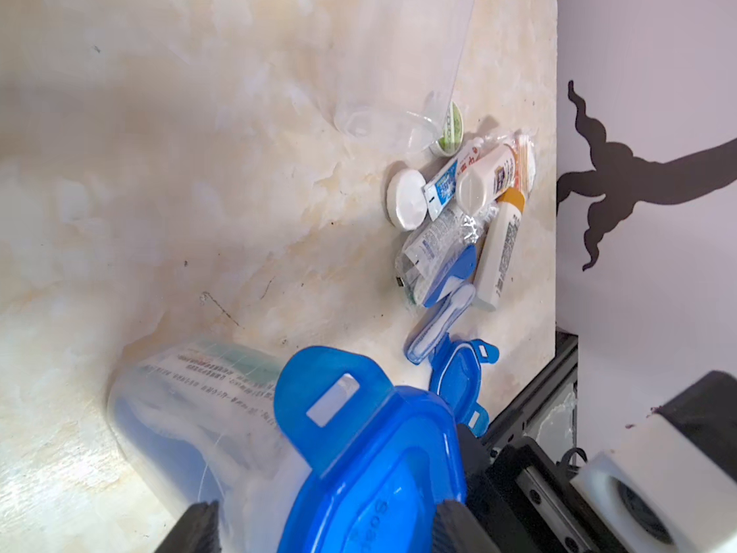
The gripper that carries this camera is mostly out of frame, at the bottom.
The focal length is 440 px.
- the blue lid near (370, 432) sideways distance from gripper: 0.013 metres to the right
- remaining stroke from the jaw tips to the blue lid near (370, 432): 0.026 metres
